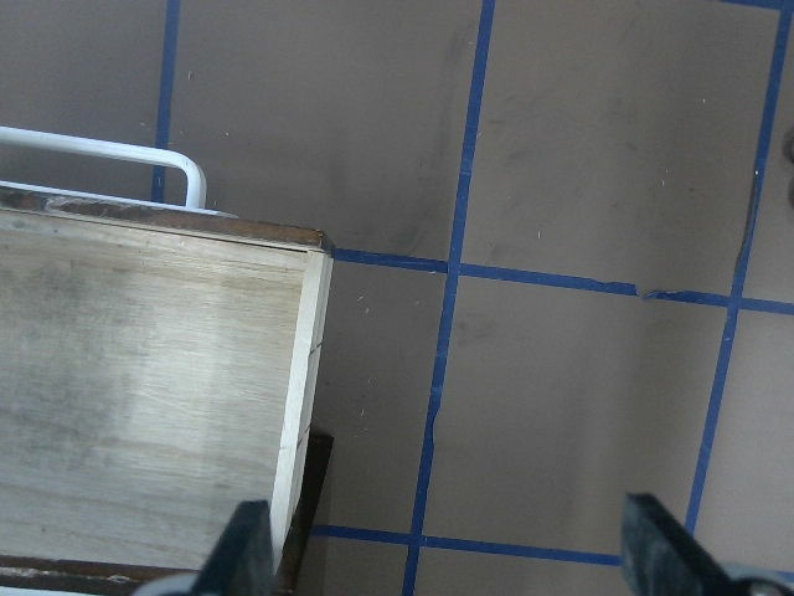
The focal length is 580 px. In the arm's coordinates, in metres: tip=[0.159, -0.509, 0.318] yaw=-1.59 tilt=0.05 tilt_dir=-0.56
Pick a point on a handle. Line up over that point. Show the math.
Handle: pixel (20, 137)
Where the gripper would land: (407, 346)
Error right in the picture ≈ -0.214 m
Error up in the picture ≈ 0.144 m
Picture right, in the arm's axes = (cos(yaw), sin(yaw)) = (cos(-1.59), sin(-1.59)) = (-0.019, -1.000)
Picture up, in the arm's axes = (-sin(yaw), cos(yaw)) = (1.000, -0.019)
Move = error right × picture right + error up × picture up = -0.214 × (-0.019, -1.000) + 0.144 × (1.000, -0.019) = (0.148, 0.211) m
New position = tip + move = (0.159, -0.509) + (0.148, 0.211) = (0.307, -0.298) m
Length of the move = √(0.148² + 0.211²) = 0.258 m
Already lined up (within 0.02 m)? 0.258 ≥ 0.02, so no
